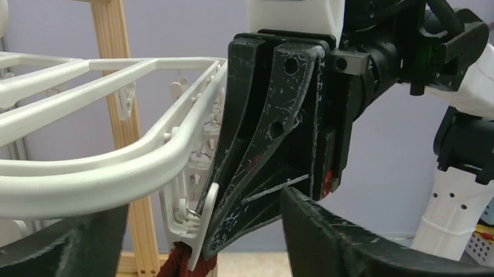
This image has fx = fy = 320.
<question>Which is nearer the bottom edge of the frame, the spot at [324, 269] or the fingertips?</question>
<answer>the spot at [324, 269]</answer>
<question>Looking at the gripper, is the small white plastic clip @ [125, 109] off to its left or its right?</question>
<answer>left</answer>
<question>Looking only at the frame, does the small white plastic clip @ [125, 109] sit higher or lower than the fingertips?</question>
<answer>higher</answer>
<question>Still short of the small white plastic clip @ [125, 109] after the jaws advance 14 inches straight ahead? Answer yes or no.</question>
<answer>no</answer>
